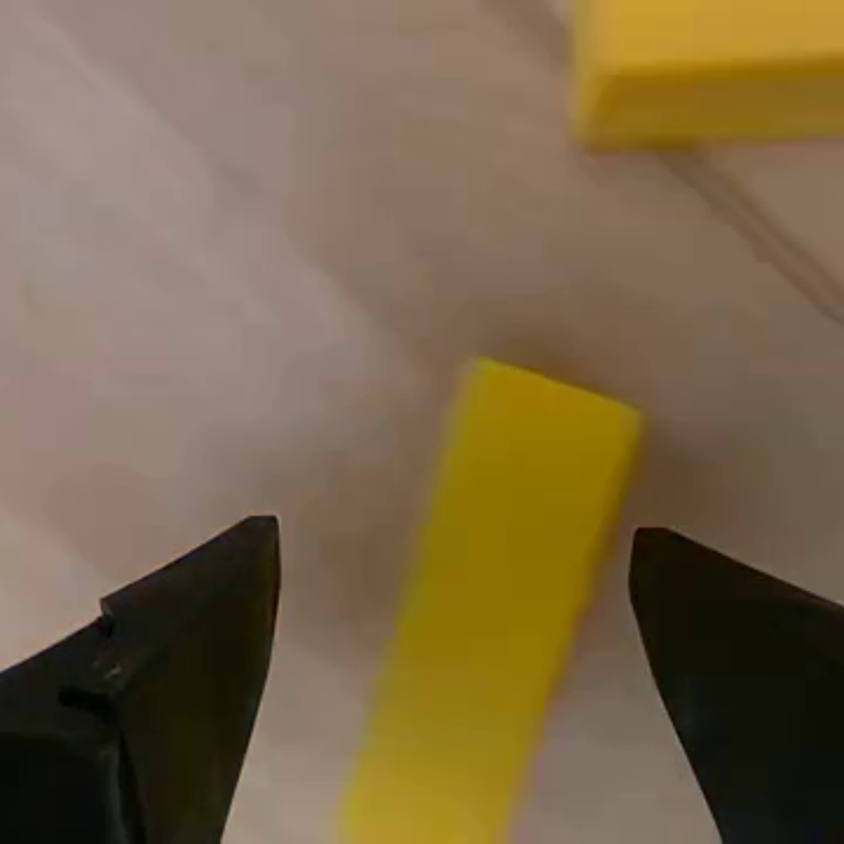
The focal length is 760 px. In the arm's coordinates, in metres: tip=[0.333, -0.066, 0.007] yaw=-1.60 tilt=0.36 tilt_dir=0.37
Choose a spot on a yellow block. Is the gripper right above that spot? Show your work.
Yellow block: at (500, 589)
Where the gripper would land: (470, 561)
Offset right in the image ≈ 0.004 m
Offset up in the image ≈ -0.004 m
Image right, in the arm's axes = (cos(yaw), sin(yaw)) = (cos(-1.60), sin(-1.60)) = (-0.029, -1.000)
Image up, in the arm's axes = (-sin(yaw), cos(yaw)) = (1.000, -0.029)
Move = offset right · image right + offset up · image up = 0.004 · (-0.029, -1.000) + (-0.004) · (1.000, -0.029) = (-0.004, -0.004) m
Target = tip + move = (0.333, -0.066) + (-0.004, -0.004) = (0.329, -0.070) m
Length of the move = √((-0.004)² + (-0.004)²) = 0.006 m
Lined up (within 0.02 m)? 0.006 < 0.02, so yes
